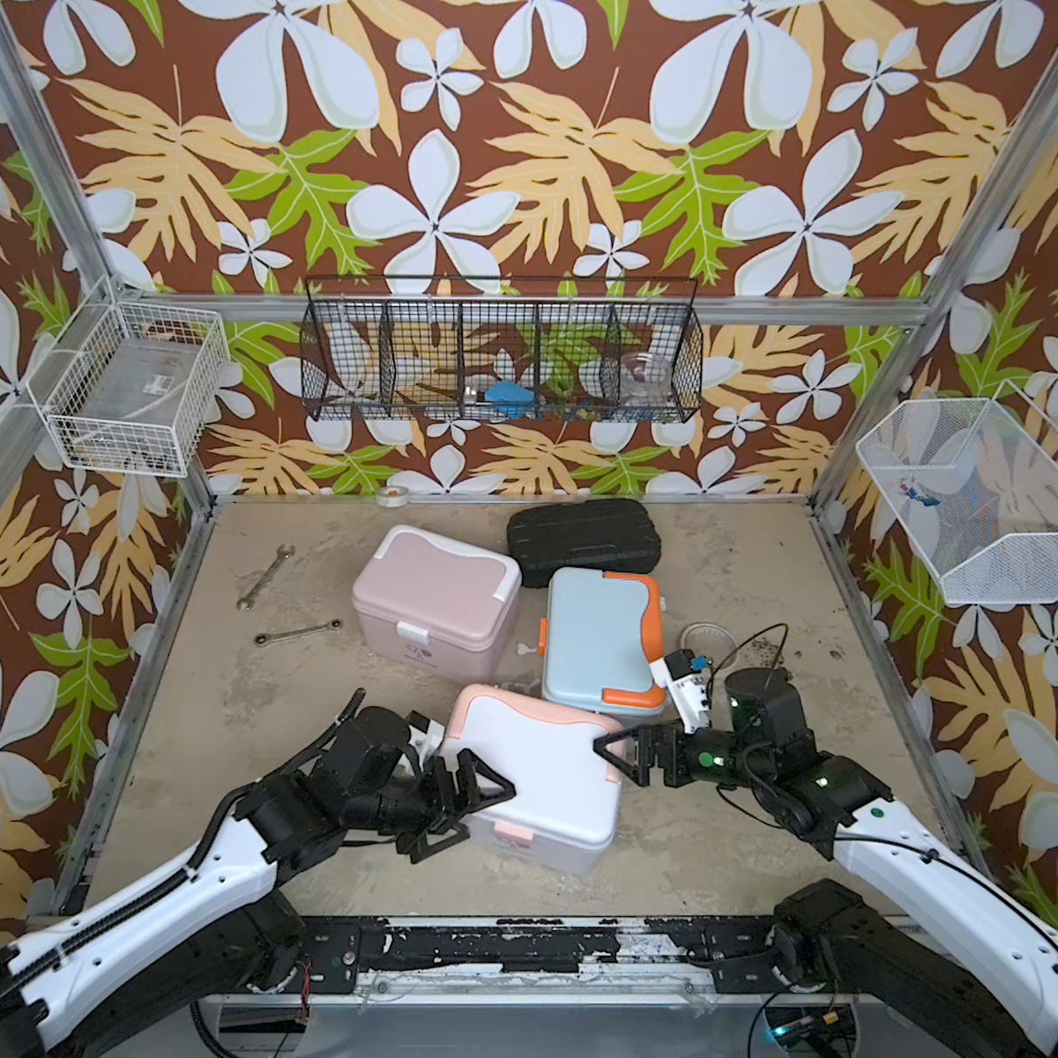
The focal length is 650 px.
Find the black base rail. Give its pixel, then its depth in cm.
(347, 953), 76.0 cm
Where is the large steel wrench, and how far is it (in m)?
(243, 603), 1.085 m
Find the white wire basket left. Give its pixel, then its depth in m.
(132, 388), 0.872 m
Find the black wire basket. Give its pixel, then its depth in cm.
(630, 348), 98.9 cm
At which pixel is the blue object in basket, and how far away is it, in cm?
(511, 399), 96.0 cm
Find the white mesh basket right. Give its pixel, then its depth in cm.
(999, 501), 83.5 cm
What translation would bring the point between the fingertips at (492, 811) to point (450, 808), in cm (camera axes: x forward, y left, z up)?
-8.6, 4.4, 3.6
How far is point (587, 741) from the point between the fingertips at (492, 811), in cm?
13.8
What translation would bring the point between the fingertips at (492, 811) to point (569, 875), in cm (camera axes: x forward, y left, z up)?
7.8, -10.0, -11.2
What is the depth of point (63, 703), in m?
0.852
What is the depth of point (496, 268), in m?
0.920
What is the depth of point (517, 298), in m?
0.940
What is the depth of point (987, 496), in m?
0.848
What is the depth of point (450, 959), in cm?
76.1
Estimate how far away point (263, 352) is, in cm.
102.7
